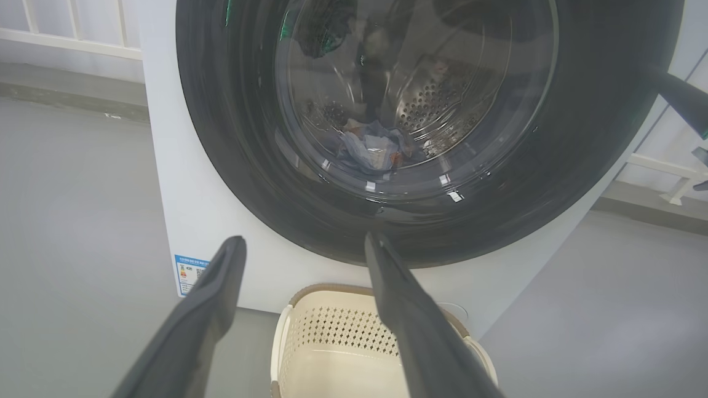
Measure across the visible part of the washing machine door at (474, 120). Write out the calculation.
True size ≈ 46.6 cm
Endpoints: (192, 120), (635, 120)
Size in the image = 635 − 192 = 443 px
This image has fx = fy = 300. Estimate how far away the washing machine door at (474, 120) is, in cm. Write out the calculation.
Depth = focal length × true size ÷ size in the image = 300 × 46.6 ÷ 443 = 31.6 cm
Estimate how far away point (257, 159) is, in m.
0.364
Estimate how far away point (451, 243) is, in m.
0.396
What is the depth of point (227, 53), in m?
0.303
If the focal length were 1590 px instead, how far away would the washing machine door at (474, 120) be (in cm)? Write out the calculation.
Depth = focal length × true size ÷ size in the image = 1590 × 46.6 ÷ 443 = 167.3 cm
